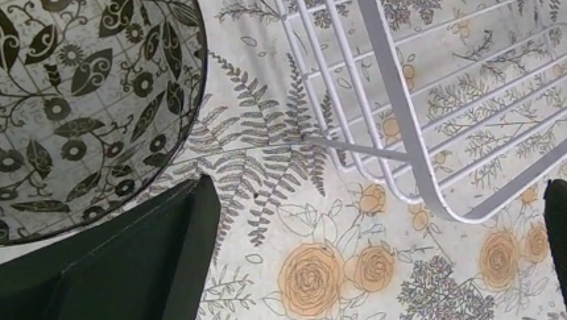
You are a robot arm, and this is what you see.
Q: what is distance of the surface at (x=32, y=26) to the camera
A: 225 mm
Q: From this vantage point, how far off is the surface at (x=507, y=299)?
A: 378 mm
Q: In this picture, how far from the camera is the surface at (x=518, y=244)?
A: 384 mm
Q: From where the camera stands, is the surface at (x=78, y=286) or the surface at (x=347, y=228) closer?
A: The surface at (x=78, y=286)
